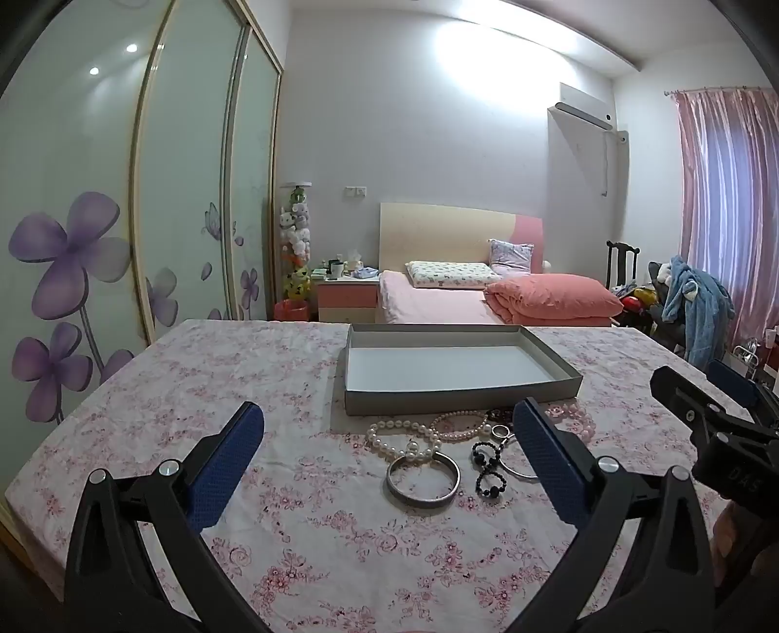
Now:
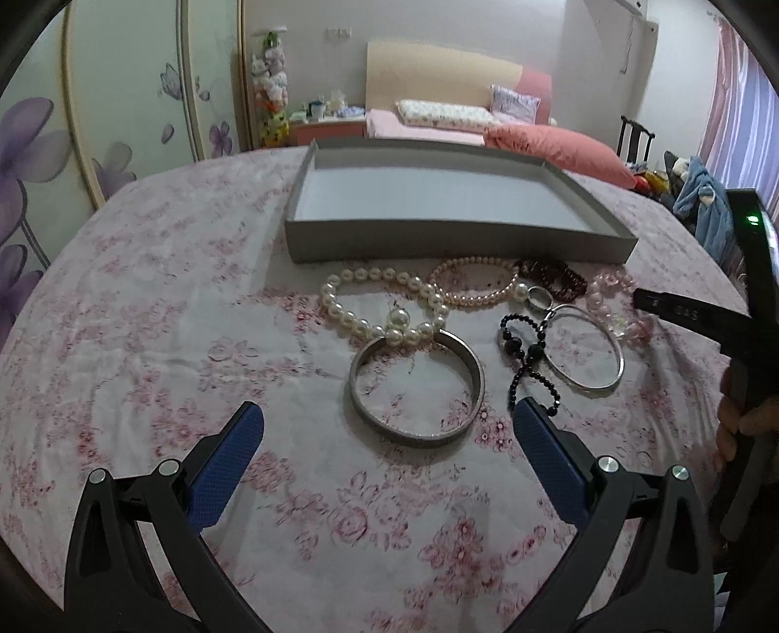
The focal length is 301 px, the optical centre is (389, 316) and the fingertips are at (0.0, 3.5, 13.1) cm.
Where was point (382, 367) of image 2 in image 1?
[404, 472]
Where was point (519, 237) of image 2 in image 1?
[491, 395]
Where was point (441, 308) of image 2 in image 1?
[437, 441]
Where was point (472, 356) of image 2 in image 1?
[454, 466]
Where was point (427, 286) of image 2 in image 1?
[429, 430]
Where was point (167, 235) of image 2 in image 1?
[246, 381]
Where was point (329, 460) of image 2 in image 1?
[376, 515]
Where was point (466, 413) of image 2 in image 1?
[450, 492]
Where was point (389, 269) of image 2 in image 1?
[407, 420]
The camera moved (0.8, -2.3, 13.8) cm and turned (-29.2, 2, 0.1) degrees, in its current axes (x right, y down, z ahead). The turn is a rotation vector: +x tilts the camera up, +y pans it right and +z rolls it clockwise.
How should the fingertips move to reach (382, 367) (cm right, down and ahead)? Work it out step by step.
Same point in image 1: (404, 472)
Lens distortion: too large to triangulate
Estimated depth ≈ 15.4 cm
Right of the camera = (x - centre x) * depth / focal length = (382 - 389) * 15.4 / 301 = -0.4 cm
Down from the camera = (y - centre y) * depth / focal length = (367 - 316) * 15.4 / 301 = 2.6 cm
From the fingertips = (right, down, depth) - fingertips = (-0.4, 2.6, 15.4) - (0.0, 3.5, 13.1) = (-0.4, -0.9, 2.3) cm
Would closing now pinch that exact spot? no
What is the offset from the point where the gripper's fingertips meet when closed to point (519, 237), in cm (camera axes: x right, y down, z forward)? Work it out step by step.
Same point in image 1: (491, 395)
Lens distortion: too large to triangulate
Estimated depth ≈ 20.5 cm
Right of the camera ≈ 9.8 cm
Down from the camera ≈ -5.9 cm
From the fingertips = (right, down, depth) - fingertips = (9.8, -5.9, 20.5) - (0.0, 3.5, 13.1) = (9.8, -9.4, 7.4) cm
Would closing now pinch that exact spot? no
